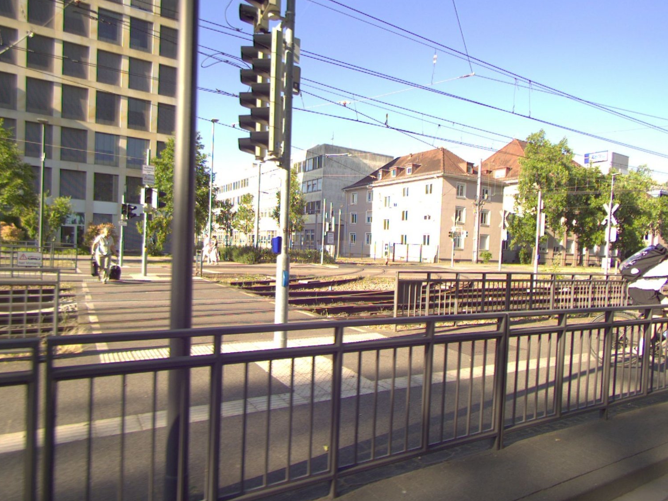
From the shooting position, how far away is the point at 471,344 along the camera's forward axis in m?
6.60

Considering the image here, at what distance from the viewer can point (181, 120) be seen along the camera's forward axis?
6.68 feet

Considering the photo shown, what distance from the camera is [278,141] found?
205 inches

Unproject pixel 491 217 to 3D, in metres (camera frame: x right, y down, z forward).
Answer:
(20.09, -4.07, 56.76)

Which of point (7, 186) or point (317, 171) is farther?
point (317, 171)

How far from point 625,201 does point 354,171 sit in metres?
40.8

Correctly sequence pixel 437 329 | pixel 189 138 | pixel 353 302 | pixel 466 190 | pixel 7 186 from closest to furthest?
pixel 189 138 → pixel 437 329 → pixel 353 302 → pixel 7 186 → pixel 466 190

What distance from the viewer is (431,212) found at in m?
52.6

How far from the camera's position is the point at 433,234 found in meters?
52.2

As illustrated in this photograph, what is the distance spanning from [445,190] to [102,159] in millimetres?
37129

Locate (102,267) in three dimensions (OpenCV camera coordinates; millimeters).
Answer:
(-6877, 498, 12692)

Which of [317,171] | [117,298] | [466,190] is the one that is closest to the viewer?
[117,298]

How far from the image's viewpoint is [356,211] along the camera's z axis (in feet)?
214

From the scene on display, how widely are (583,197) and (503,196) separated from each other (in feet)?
35.0

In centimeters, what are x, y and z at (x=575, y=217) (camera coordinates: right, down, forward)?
(3225, -429, 5977)

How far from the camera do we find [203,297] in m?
10.2

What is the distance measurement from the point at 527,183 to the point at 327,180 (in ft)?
105

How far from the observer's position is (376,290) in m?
14.4

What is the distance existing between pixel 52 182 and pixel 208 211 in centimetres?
2154

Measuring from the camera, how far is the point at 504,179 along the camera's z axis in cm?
6759

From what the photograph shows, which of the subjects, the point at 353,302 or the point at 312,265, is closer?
the point at 353,302

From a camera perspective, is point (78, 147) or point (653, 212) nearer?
point (78, 147)

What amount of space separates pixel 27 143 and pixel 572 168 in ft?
205
